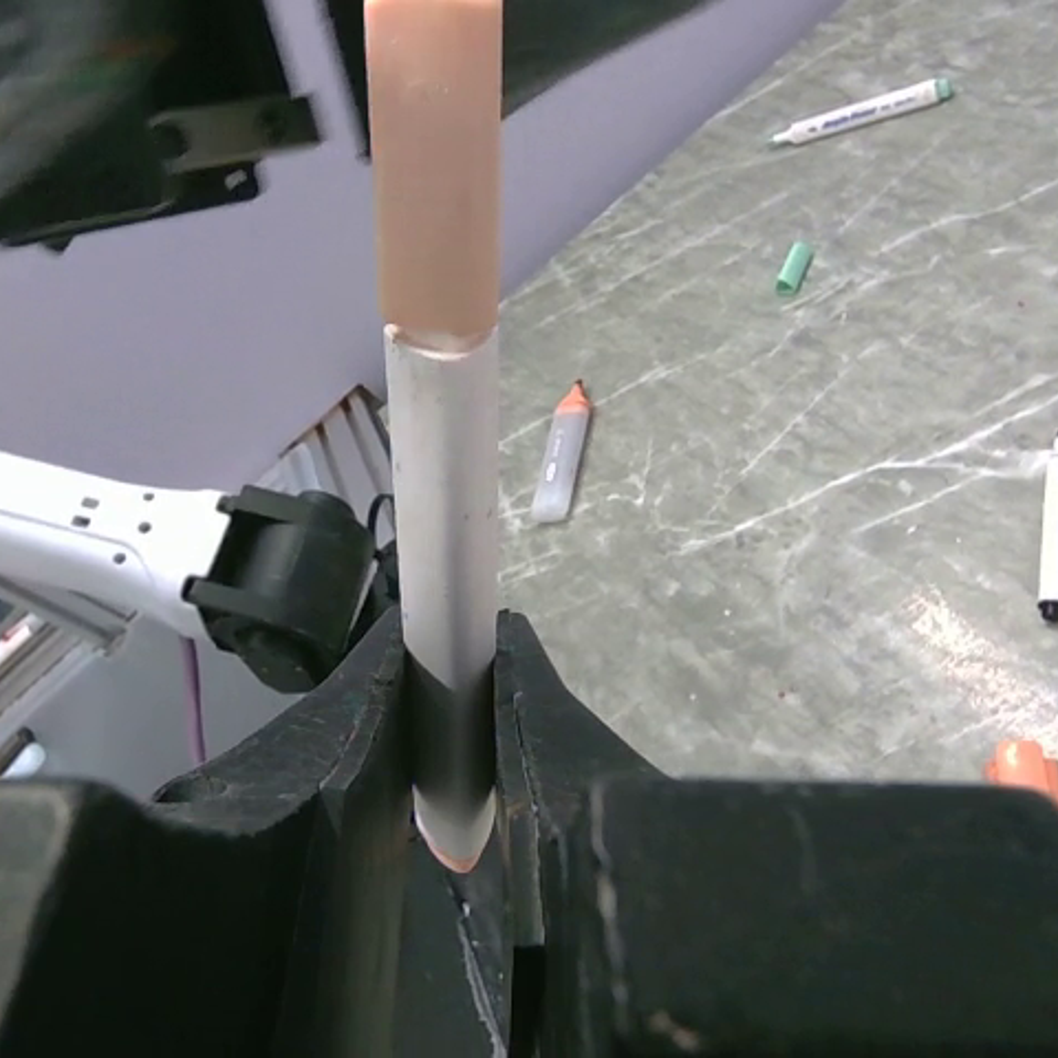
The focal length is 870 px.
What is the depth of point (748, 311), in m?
0.514
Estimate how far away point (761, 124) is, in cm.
60.3
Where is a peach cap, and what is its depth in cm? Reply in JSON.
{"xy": [430, 166], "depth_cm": 7.9}
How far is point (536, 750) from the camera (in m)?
0.085
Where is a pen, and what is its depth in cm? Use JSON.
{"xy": [441, 510], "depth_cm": 10.1}
